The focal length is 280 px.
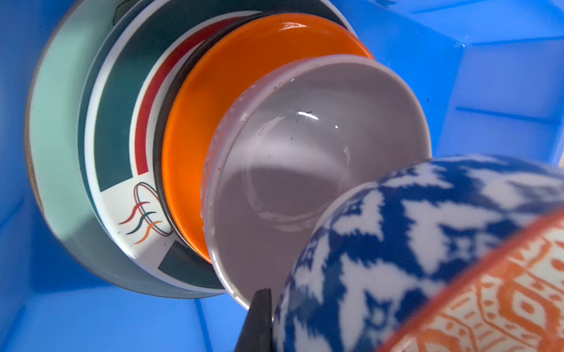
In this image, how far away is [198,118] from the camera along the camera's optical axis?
0.135 meters

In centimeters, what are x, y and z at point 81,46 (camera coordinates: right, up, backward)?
(-9.1, 5.5, -12.3)

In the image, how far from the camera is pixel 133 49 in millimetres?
126

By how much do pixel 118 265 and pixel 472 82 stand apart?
0.341m

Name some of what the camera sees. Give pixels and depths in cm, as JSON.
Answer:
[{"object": "lavender bowl", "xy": [310, 150], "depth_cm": 15.6}]

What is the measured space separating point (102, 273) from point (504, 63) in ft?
1.182

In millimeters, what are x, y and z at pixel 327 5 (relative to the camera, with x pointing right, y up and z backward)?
(27, 96, -162)

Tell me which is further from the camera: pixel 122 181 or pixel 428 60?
pixel 428 60

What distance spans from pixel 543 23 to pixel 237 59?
245 mm

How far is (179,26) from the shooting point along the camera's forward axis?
0.432 feet

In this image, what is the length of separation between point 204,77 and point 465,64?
28.6 centimetres

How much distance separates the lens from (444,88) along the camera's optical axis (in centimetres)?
29.1

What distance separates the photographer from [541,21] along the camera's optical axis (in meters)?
0.210

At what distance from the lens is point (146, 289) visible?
0.170m

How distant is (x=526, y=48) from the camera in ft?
0.821

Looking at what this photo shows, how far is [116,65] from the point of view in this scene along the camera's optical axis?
12.4 cm

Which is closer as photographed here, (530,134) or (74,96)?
(74,96)
